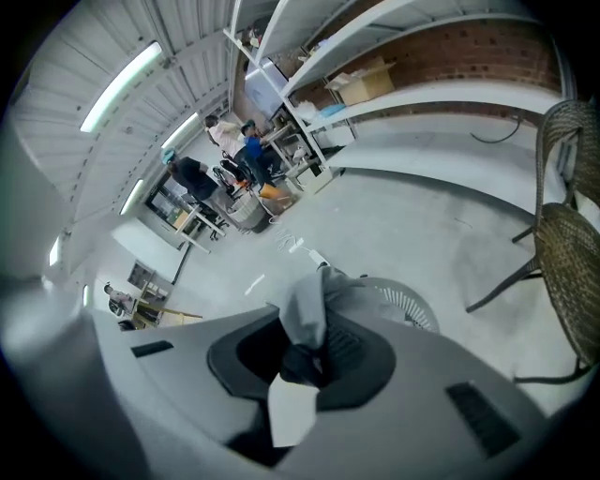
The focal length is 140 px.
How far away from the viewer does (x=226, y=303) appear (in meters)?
1.185

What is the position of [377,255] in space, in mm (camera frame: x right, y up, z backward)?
(413, -107, -704)

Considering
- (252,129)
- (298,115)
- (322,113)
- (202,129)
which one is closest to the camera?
(322,113)

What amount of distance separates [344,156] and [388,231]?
1.022 m

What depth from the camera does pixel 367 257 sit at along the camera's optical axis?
0.733m

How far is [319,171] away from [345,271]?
4.314 feet

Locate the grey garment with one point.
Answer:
(308,301)

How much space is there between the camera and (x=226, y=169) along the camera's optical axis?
3333 mm

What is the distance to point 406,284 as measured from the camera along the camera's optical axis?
1.725 ft

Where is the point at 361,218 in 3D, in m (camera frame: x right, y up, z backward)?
(0.418, 0.123, -0.932)

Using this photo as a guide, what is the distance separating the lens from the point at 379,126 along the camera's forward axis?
1.139 meters

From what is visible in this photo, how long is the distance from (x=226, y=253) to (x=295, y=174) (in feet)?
4.966

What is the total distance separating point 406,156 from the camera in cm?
78.2

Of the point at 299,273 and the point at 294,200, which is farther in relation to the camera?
the point at 294,200

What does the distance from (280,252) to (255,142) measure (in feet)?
6.794

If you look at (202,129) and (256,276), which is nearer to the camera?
(256,276)

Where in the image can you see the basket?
[406,309]

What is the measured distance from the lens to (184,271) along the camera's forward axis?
306.1 centimetres

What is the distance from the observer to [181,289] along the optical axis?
234.0 centimetres
